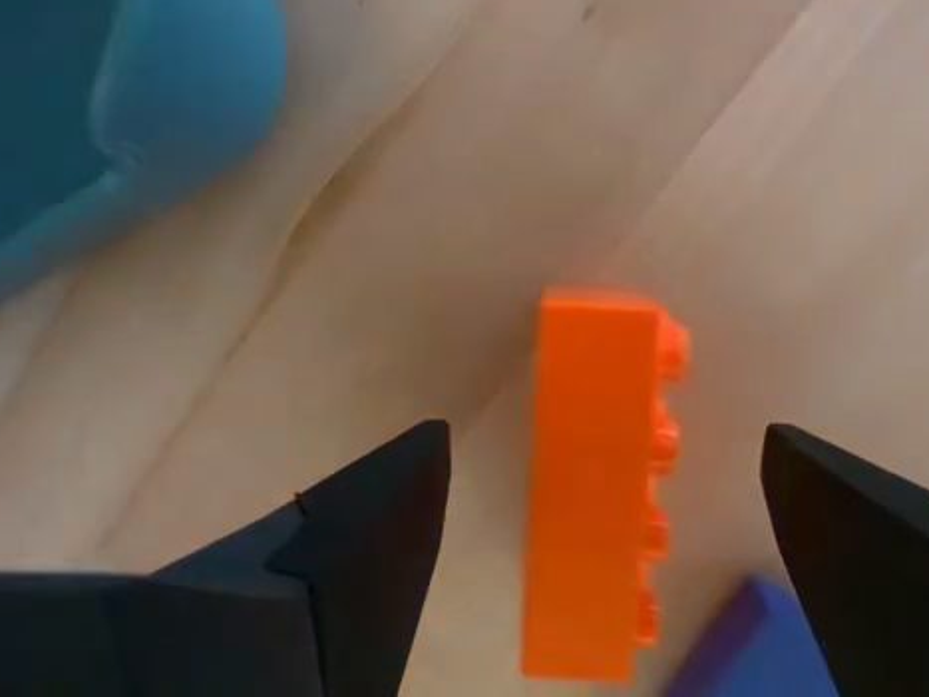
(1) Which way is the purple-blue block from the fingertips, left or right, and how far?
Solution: Right by 1.3in.
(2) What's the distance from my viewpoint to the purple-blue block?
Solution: About 5.4in.
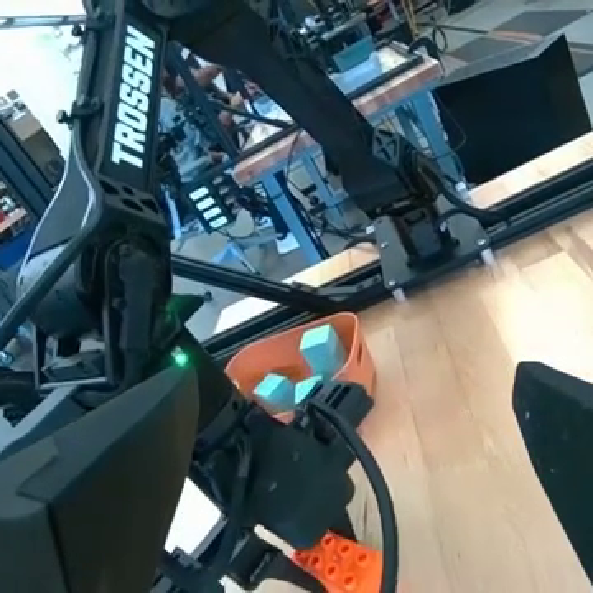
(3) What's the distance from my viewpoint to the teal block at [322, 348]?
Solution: About 19.6in.
